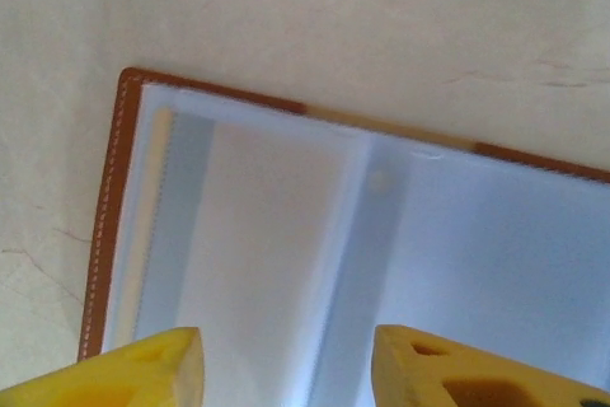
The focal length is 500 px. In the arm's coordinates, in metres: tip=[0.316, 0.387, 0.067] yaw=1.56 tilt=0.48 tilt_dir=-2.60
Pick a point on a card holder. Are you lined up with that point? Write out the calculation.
Card holder: pixel (450, 266)
Where the gripper would land: (327, 289)
Offset right in the picture ≈ 0.031 m
Offset up in the picture ≈ 0.008 m
Picture right, in the arm's axes = (cos(yaw), sin(yaw)) = (cos(1.56), sin(1.56)) = (0.011, 1.000)
Picture up, in the arm's axes = (-sin(yaw), cos(yaw)) = (-1.000, 0.011)
Move = offset right * picture right + offset up * picture up = 0.031 * (0.011, 1.000) + 0.008 * (-1.000, 0.011) = (-0.008, 0.031) m
New position = tip + move = (0.316, 0.387) + (-0.008, 0.031) = (0.308, 0.418) m
Distance to move = sqrt((-0.008)^2 + 0.031^2) = 0.032 m
Lined up (within 0.02 m)? 0.032 >= 0.02, so no
